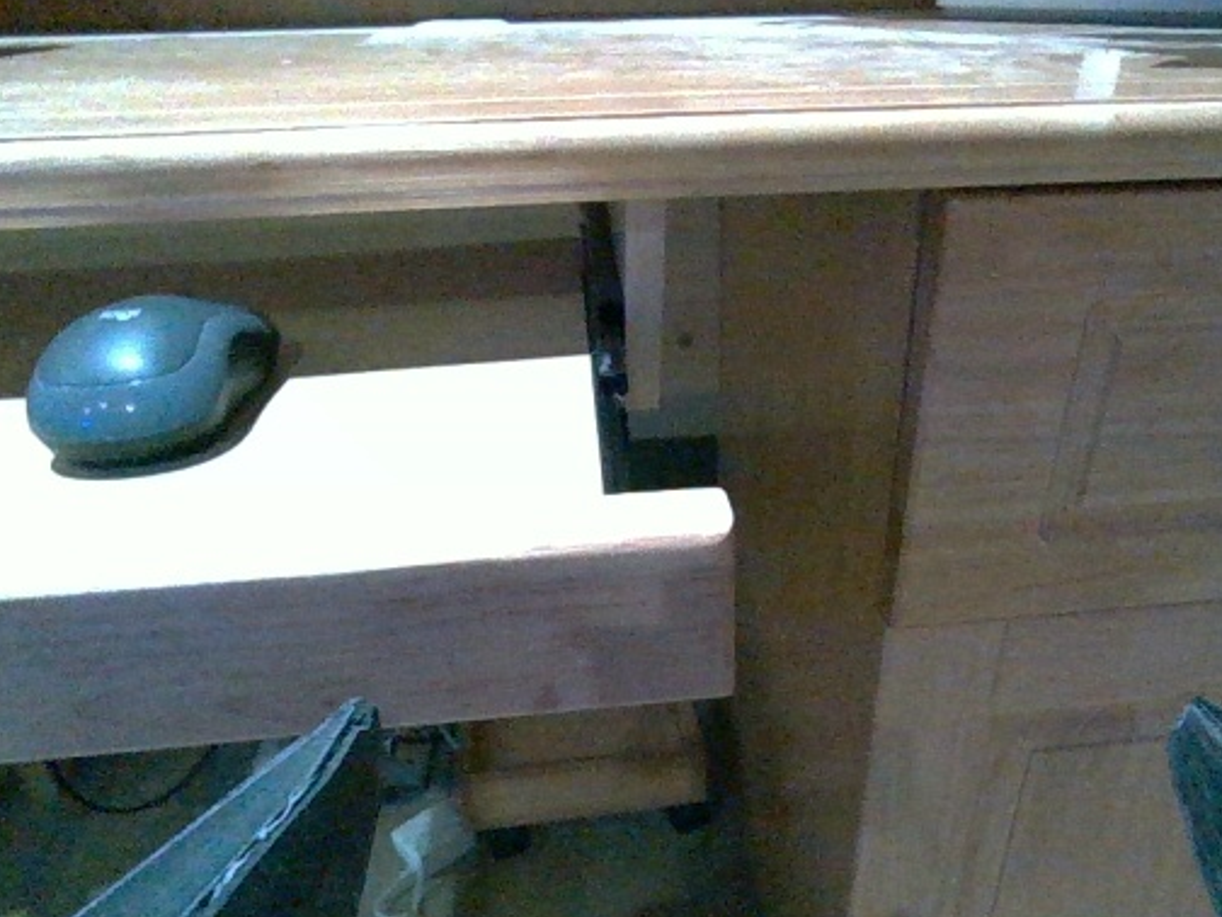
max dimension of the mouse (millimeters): 78
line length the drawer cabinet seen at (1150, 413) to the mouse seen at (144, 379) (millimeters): 360
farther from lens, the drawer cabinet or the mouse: drawer cabinet
